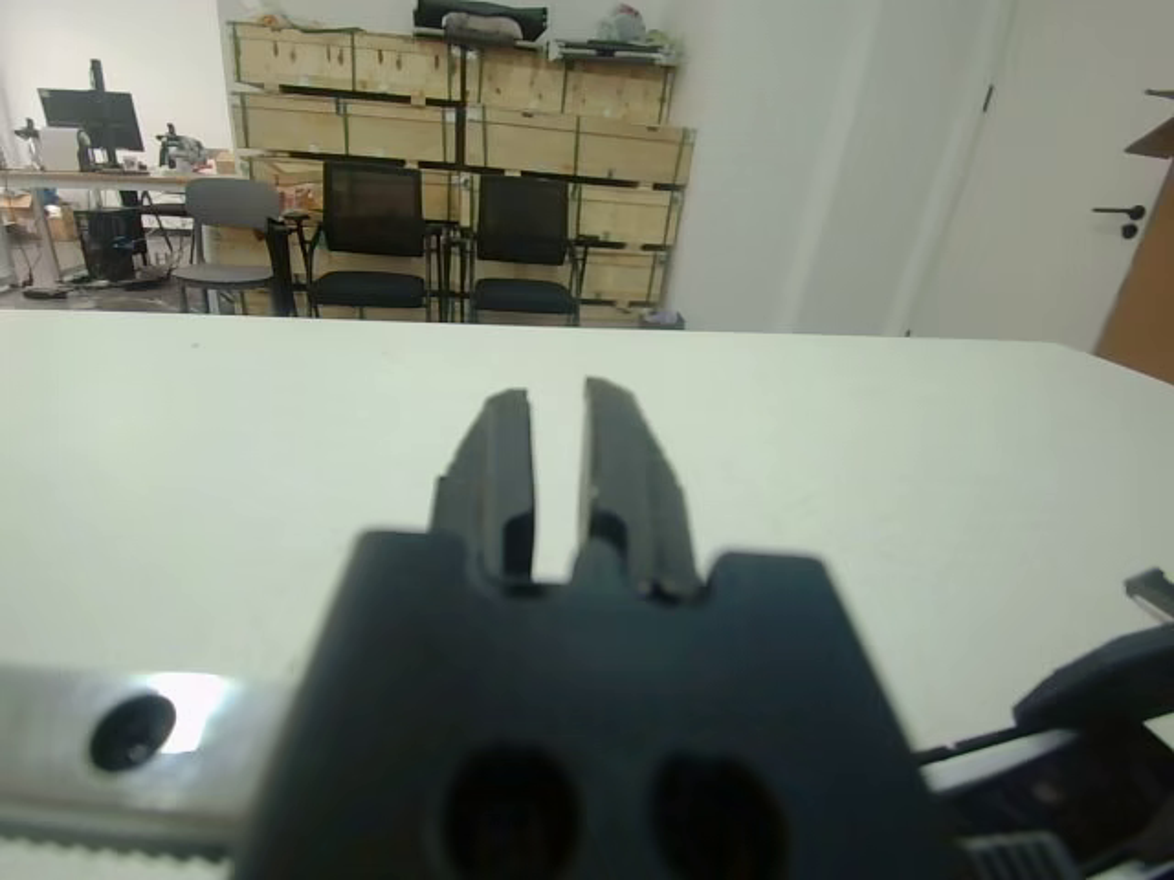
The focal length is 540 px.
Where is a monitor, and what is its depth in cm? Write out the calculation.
Location: (70, 109)
Edge pixels: (46, 116), (136, 122)
Size in pixels = √((136 − 46)² + (122 − 116)²) = 90 px
Actual size ≈ 50.7 cm
Depth = focal length × actual size ÷ size in pixels = 540 × 50.7 ÷ 90 = 304.2 cm
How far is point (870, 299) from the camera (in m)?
2.674
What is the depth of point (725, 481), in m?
0.351
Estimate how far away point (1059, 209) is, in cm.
201.9
